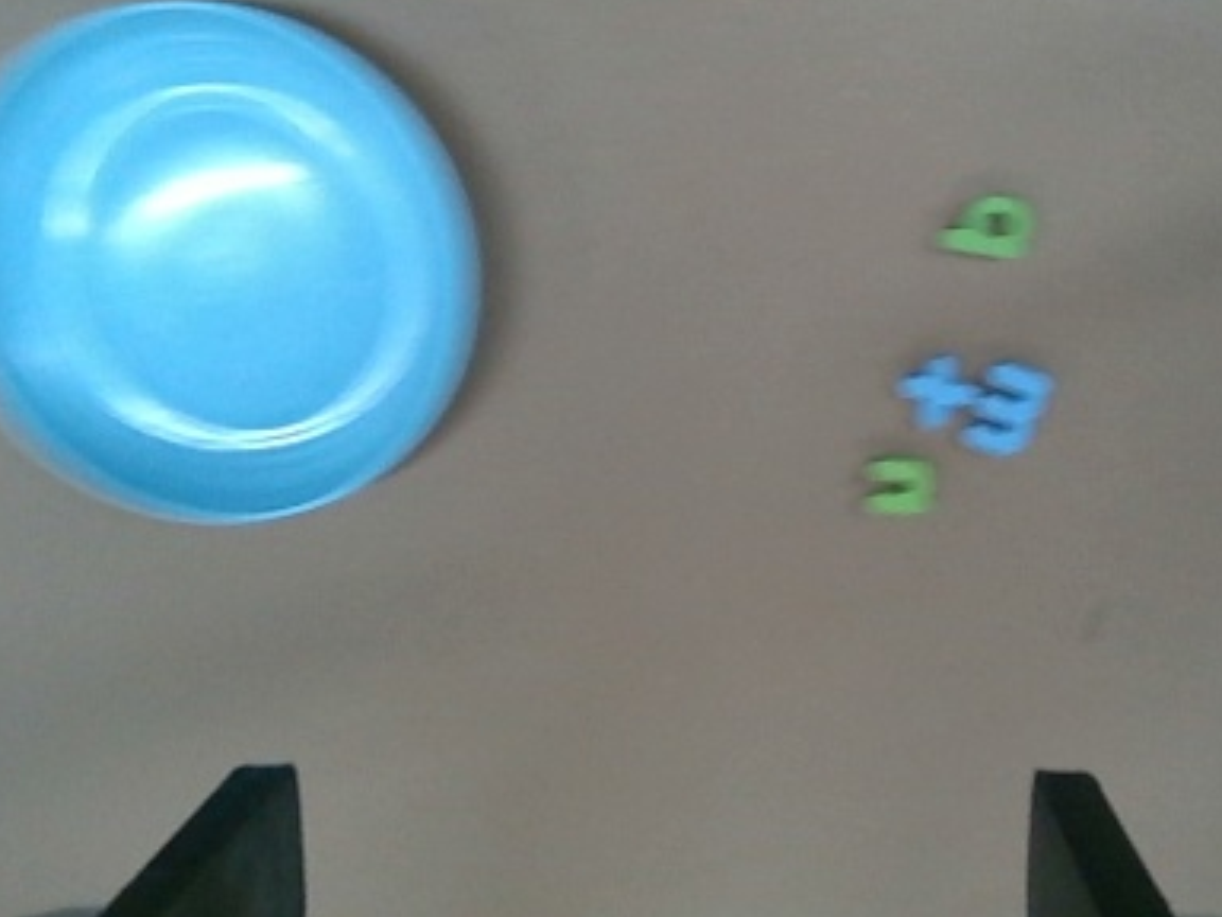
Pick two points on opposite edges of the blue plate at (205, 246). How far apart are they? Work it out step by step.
Real span ≈ 19.8 cm
Edge pixels: (205, 4), (205, 520)
Apparent span = 520 − 4 = 516 px
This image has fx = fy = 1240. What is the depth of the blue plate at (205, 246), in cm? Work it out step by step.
Distance = focal length × real span / apparent span = 1240 × 19.8 / 516 = 47.6 cm
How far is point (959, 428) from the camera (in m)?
0.514
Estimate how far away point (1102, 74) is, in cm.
48.2
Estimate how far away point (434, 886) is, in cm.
56.1
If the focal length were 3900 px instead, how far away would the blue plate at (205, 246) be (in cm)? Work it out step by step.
Distance = focal length × real span / apparent span = 3900 × 19.8 / 516 = 149.7 cm
